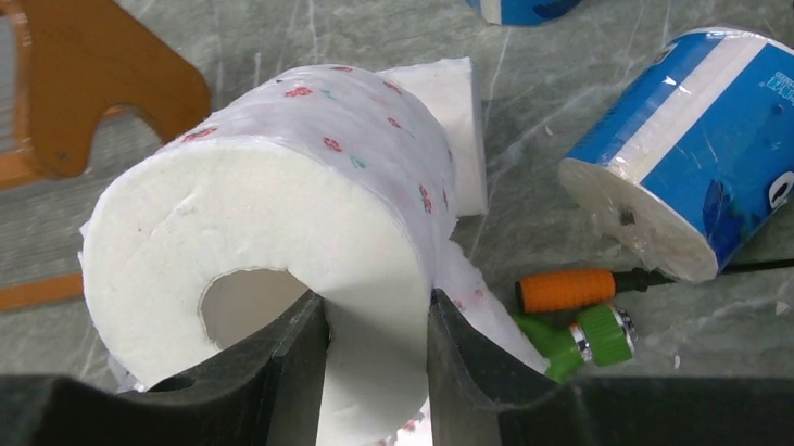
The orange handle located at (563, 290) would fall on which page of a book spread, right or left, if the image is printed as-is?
right
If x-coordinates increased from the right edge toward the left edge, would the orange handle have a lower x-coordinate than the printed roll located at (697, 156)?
no
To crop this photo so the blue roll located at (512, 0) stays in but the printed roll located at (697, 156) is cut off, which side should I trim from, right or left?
right
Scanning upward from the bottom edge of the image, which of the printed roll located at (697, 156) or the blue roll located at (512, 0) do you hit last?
the blue roll
